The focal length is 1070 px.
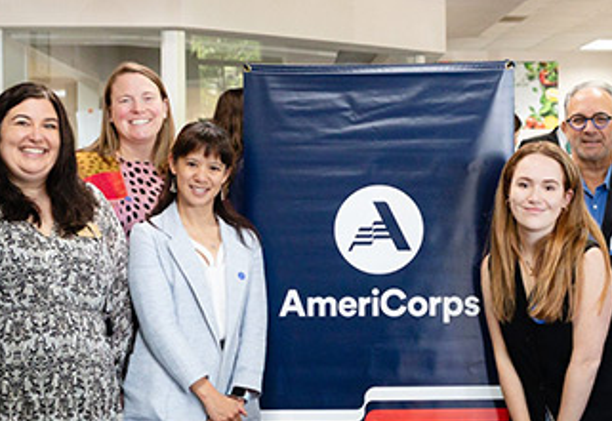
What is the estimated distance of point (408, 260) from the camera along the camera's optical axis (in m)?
3.04

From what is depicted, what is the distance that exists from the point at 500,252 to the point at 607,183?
71cm

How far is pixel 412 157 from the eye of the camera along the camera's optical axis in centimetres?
306

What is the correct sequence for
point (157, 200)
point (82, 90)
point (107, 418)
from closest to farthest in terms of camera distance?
point (107, 418) → point (157, 200) → point (82, 90)

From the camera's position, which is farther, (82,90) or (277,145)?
(82,90)

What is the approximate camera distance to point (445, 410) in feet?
9.93

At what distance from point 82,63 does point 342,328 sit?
153 inches

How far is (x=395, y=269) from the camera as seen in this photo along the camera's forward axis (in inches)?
120

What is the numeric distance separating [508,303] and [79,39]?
4229 millimetres

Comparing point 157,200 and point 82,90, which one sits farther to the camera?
point 82,90

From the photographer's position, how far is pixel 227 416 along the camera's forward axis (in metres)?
2.81

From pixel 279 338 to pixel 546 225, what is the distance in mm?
815

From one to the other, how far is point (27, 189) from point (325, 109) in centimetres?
85

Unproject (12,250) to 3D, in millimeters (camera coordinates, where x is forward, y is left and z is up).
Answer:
(2622, 694, -98)

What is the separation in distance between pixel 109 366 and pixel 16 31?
408 cm

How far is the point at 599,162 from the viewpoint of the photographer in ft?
11.2

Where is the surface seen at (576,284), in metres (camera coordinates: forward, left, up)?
(2.79, -0.72, -0.20)

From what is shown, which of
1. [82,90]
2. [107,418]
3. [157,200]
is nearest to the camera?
[107,418]

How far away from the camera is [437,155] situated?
3.06 m

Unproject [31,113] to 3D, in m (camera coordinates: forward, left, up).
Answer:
(2.71, 0.66, 0.23)

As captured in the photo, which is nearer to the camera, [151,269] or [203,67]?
[151,269]

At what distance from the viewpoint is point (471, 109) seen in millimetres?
3066

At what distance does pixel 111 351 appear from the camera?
8.96 feet
